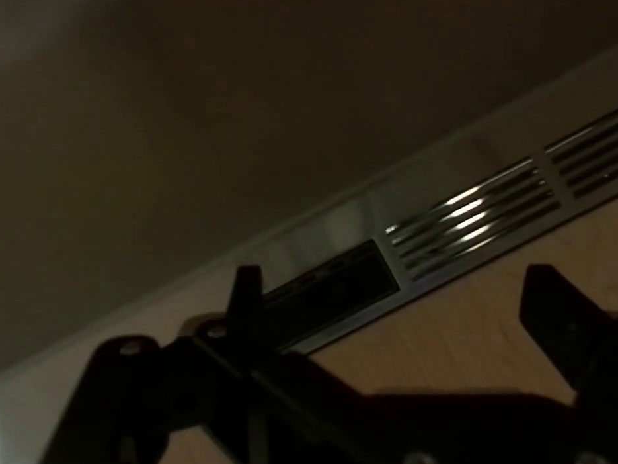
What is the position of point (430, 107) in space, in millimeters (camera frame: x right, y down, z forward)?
(60, -62, 241)

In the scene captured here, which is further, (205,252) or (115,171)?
(205,252)

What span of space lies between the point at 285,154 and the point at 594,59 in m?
0.174

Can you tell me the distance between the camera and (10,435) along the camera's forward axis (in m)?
0.267

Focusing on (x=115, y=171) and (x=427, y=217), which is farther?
(x=427, y=217)

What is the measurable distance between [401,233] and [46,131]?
6.65 inches

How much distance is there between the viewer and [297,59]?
0.628ft

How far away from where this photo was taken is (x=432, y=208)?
25.6 cm

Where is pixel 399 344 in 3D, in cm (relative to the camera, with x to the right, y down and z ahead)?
(4.6, 5.7, 24.8)

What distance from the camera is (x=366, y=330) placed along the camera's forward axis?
0.251 meters

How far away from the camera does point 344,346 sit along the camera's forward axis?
0.251 meters

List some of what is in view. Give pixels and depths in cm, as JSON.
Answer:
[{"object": "dark control panel", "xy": [338, 288], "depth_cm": 25.4}]

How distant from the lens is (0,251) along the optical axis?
0.205 m

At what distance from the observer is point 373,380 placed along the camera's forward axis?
0.247 meters

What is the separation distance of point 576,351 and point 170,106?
158 mm

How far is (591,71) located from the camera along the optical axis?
0.847 feet

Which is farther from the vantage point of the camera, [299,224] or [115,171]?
[299,224]
